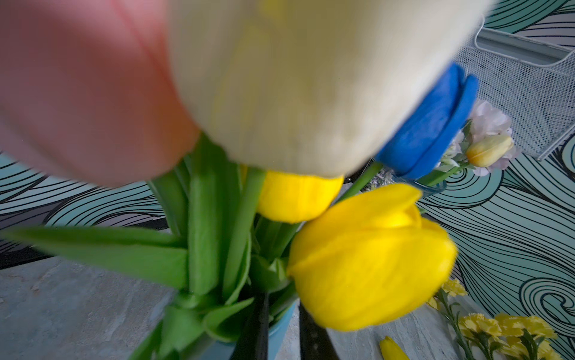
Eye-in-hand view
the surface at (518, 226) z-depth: 427mm
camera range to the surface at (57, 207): 302mm
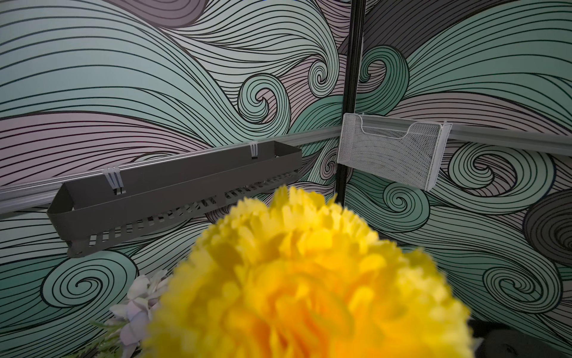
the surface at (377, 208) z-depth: 716mm
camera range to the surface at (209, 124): 453mm
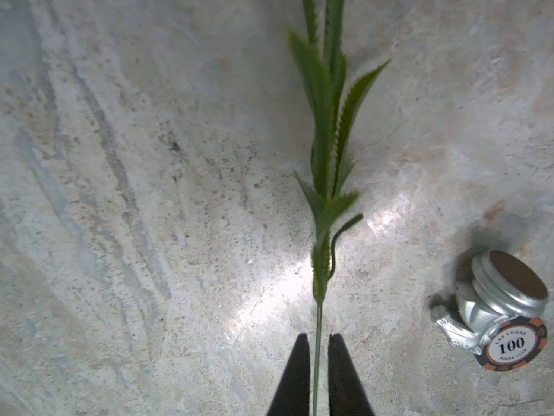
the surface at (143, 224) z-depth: 123mm
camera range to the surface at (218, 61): 96mm
